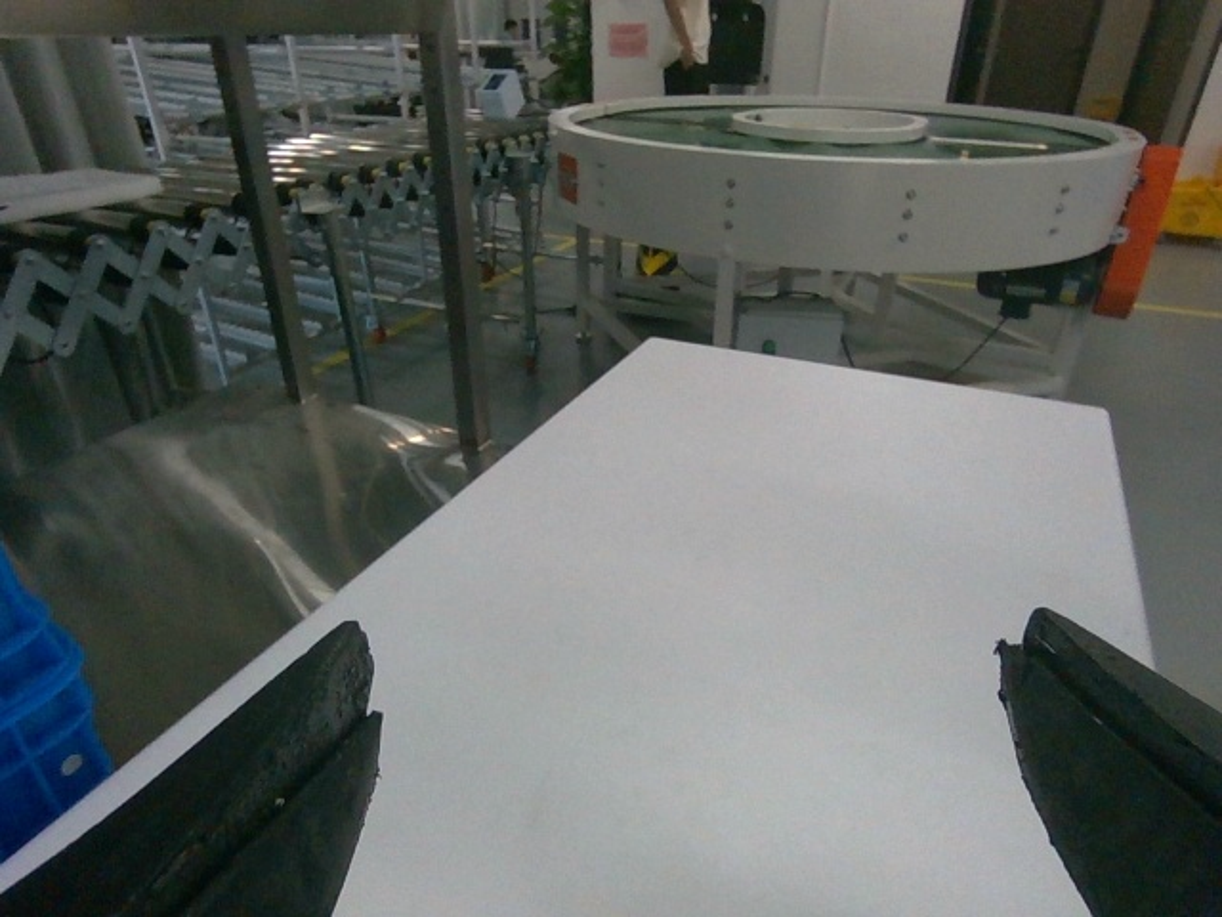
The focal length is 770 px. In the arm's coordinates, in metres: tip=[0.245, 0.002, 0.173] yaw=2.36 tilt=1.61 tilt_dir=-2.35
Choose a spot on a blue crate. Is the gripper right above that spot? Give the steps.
Blue crate: at (39, 709)
Going straight down, the gripper lands: below the image
Error right in the image ≈ -0.298 m
Error up in the image ≈ 0.201 m
Image right, in the arm's axes = (cos(yaw), sin(yaw)) = (cos(2.36), sin(2.36)) = (-0.710, 0.704)
Image up, in the arm's axes = (-sin(yaw), cos(yaw)) = (-0.704, -0.710)
Move = error right × image right + error up × image up = -0.298 × (-0.710, 0.704) + 0.201 × (-0.704, -0.710) = (0.070, -0.353) m
New position = tip + move = (0.245, 0.002) + (0.070, -0.353) = (0.315, -0.351) m
Distance to move = √(0.070² + (-0.353)²) = 0.360 m
Lined up (within 0.02 m)? 0.360 ≥ 0.02, so no
